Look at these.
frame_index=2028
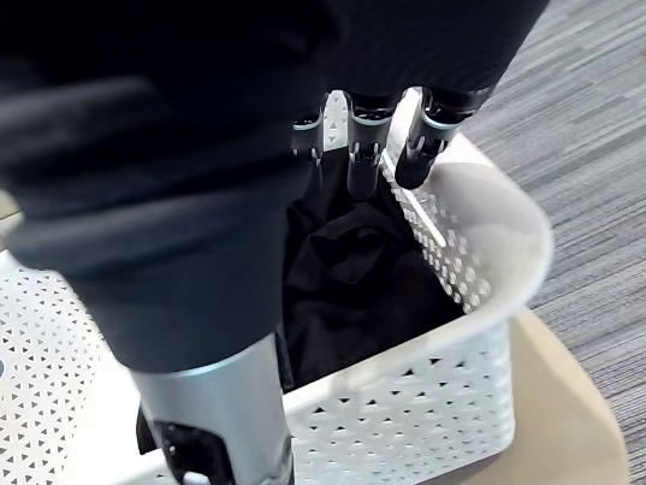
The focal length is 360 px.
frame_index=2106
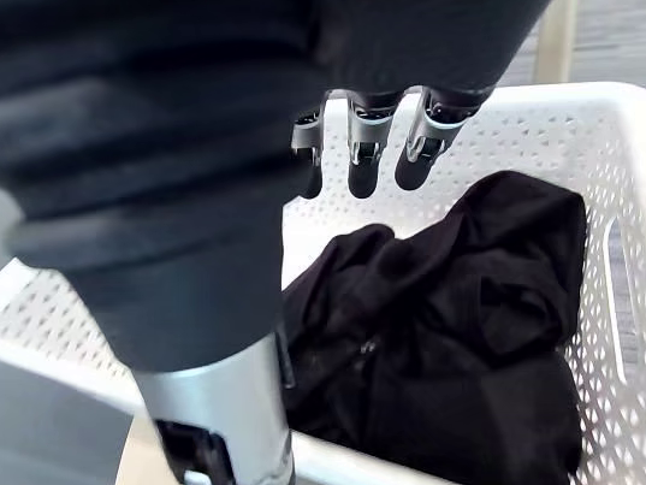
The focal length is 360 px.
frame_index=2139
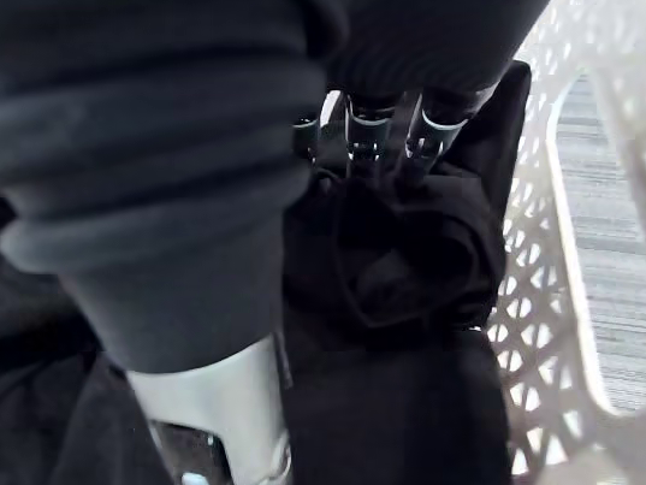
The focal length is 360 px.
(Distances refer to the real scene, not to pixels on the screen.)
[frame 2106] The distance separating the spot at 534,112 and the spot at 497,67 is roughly 0.204 metres.
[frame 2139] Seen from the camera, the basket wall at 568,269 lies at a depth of 0.154 metres.
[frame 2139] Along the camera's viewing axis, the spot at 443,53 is 0.076 metres out.
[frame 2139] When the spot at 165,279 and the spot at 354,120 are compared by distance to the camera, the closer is the spot at 165,279.
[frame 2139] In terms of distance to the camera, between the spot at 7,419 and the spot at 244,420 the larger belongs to the spot at 7,419.
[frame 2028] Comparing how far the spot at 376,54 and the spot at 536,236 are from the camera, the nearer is the spot at 376,54.
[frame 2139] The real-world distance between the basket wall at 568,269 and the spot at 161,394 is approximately 0.161 metres.
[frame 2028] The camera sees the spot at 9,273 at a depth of 0.307 metres.
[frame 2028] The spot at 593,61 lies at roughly 1.057 metres from the camera.
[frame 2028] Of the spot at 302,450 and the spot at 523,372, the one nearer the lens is the spot at 302,450.
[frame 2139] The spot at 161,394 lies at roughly 0.064 metres from the camera.
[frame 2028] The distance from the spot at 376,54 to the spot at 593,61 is 1.319 metres.
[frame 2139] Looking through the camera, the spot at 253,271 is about 0.062 metres away.
